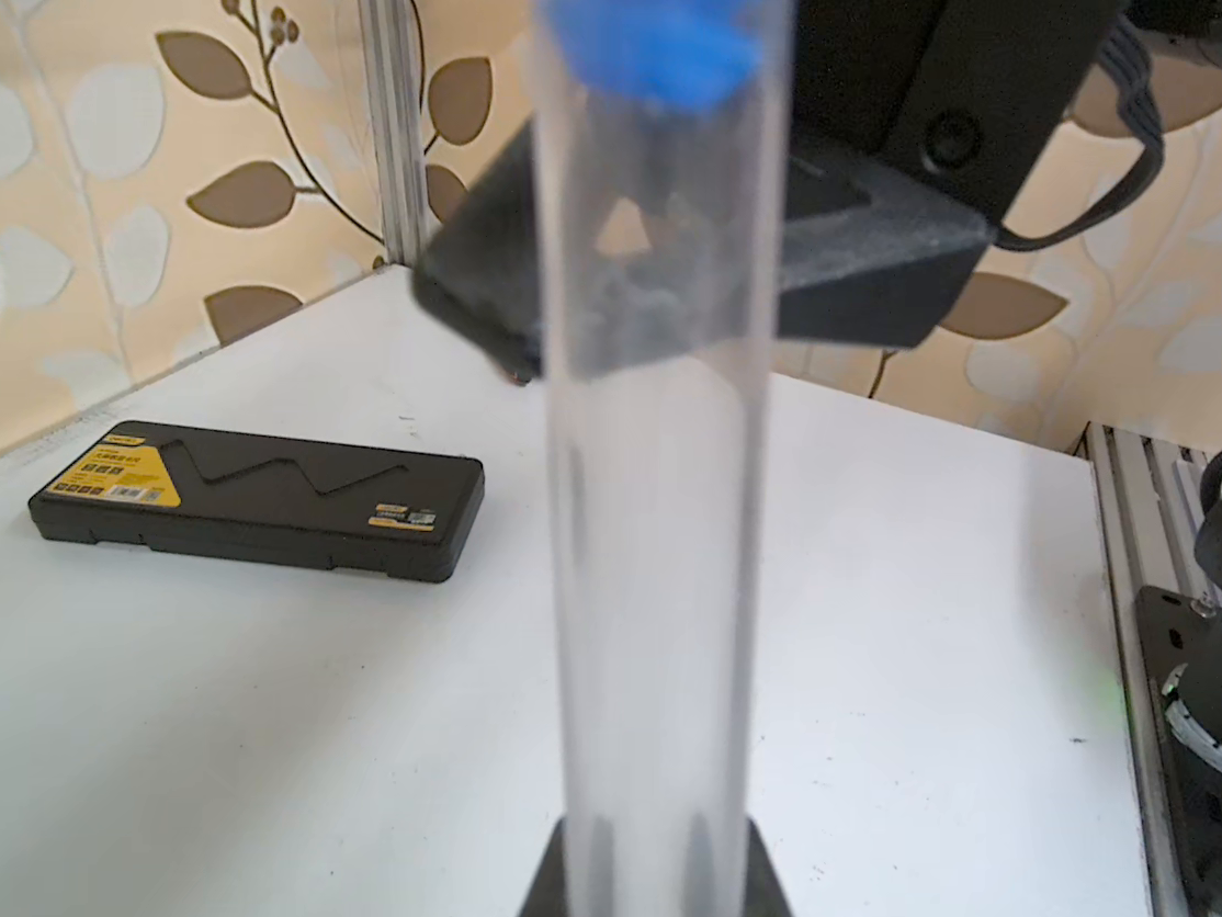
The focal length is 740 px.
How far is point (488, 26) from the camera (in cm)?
72.1
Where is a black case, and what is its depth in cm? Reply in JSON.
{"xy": [256, 501], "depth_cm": 43.7}
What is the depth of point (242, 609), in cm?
40.5
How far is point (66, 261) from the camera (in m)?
0.534
